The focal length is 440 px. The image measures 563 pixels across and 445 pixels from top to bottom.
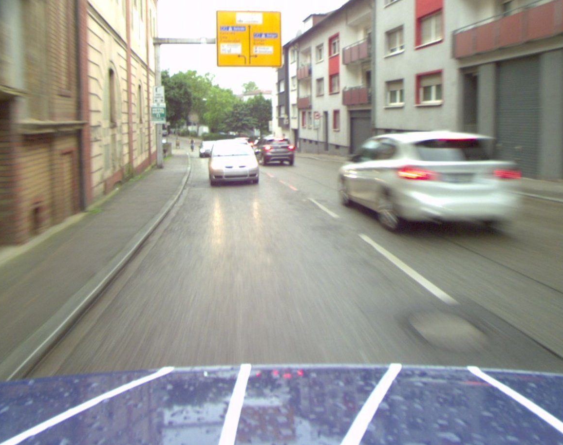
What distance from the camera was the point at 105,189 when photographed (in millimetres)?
11304

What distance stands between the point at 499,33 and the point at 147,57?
1523 cm

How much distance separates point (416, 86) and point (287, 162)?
8455mm

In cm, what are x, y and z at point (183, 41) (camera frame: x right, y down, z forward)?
(-510, -929, 2136)

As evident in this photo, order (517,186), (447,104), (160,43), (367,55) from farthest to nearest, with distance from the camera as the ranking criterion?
(367,55) → (160,43) → (447,104) → (517,186)

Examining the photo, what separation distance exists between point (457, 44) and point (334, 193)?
932cm

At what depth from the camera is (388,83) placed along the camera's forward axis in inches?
952

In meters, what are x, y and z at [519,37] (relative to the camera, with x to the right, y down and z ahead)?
(7.41, -5.81, 13.73)

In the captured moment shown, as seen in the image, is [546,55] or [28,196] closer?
[28,196]

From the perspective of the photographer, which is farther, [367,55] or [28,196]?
[367,55]

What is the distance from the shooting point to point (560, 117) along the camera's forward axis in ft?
43.1

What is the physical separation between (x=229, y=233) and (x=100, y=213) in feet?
10.8

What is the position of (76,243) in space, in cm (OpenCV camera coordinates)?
(-320, 32, 677)

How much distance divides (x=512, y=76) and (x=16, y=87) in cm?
1498

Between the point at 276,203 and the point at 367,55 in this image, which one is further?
the point at 367,55

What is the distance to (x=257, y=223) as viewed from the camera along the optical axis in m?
8.71

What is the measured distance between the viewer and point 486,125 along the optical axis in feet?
54.0

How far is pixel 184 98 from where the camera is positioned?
40469 millimetres

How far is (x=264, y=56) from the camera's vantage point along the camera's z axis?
22099 millimetres

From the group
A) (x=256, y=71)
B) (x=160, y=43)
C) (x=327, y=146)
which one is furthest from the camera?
(x=327, y=146)

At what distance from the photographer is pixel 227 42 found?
70.8ft

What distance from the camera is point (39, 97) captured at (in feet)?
21.5

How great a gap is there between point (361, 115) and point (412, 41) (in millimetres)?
7896
